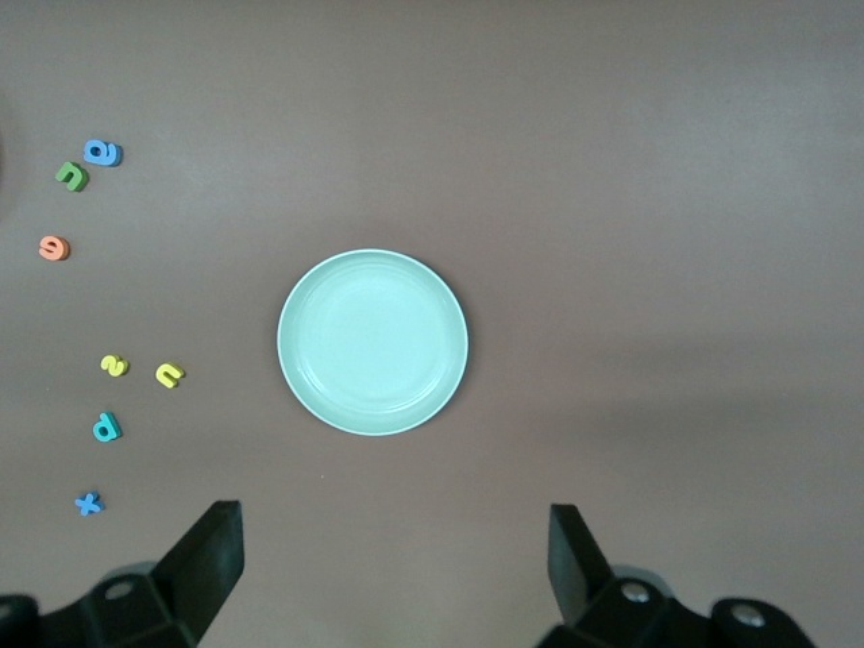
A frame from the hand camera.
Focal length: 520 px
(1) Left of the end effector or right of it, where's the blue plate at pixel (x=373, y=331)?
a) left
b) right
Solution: a
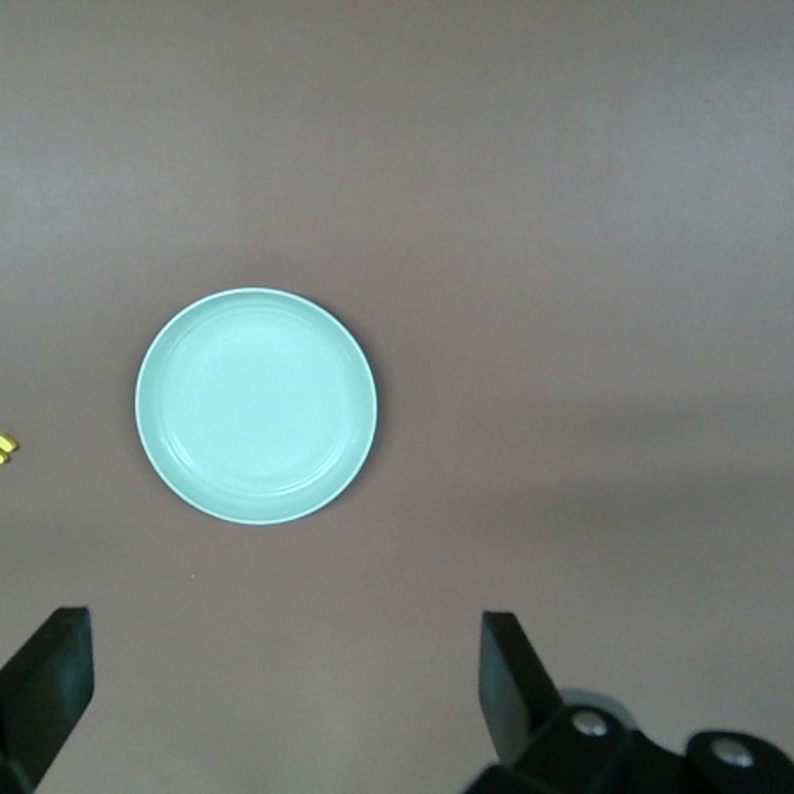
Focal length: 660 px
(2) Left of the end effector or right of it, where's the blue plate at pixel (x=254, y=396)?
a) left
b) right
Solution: a
